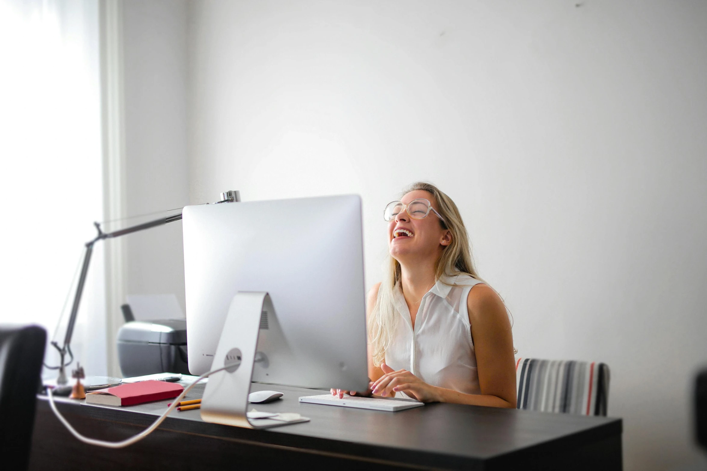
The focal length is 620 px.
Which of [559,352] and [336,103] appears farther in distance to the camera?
[336,103]

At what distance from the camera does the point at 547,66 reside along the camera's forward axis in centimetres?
265

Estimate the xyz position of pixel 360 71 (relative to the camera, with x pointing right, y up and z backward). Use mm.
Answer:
(38, 855, -3238)

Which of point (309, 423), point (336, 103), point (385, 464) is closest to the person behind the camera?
point (385, 464)

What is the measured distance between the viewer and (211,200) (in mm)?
3848

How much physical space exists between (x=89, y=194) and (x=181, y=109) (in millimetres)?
886

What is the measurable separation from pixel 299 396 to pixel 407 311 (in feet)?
1.65

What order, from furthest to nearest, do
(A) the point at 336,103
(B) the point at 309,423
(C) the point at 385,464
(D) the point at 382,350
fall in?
(A) the point at 336,103
(D) the point at 382,350
(B) the point at 309,423
(C) the point at 385,464

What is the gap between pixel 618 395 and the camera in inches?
95.6

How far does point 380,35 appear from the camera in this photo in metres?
3.17

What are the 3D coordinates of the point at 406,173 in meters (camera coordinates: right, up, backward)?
(0.26, 0.30, -3.04)

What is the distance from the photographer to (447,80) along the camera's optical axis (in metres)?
2.93

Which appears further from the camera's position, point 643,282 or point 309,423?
point 643,282

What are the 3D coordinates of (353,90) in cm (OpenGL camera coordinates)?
(0, 77, -327)

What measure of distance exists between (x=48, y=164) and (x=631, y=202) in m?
2.70

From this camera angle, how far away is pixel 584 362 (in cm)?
179

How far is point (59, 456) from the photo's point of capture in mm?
1517

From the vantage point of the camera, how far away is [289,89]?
352 centimetres

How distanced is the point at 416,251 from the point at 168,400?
887 mm

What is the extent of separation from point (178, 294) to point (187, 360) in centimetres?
130

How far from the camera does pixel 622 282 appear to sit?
8.00ft

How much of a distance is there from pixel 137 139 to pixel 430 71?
1.76 meters
